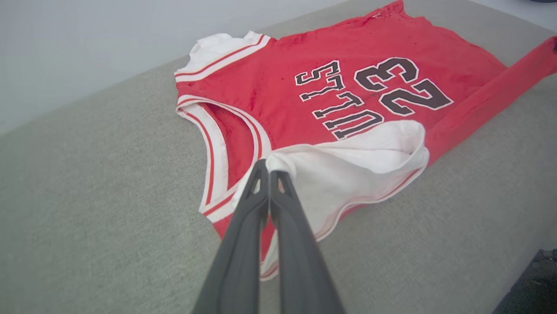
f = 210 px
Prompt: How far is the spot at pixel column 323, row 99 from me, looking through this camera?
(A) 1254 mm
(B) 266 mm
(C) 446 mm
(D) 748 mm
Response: B

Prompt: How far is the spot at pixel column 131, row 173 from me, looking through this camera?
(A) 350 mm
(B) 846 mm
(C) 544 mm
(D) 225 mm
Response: D

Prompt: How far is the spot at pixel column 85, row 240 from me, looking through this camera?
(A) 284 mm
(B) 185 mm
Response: B

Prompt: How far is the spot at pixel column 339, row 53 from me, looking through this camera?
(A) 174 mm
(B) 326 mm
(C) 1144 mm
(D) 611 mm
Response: B

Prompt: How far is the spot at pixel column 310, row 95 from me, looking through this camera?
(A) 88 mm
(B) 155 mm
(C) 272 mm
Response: C

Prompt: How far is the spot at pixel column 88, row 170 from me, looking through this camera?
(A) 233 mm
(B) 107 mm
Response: A

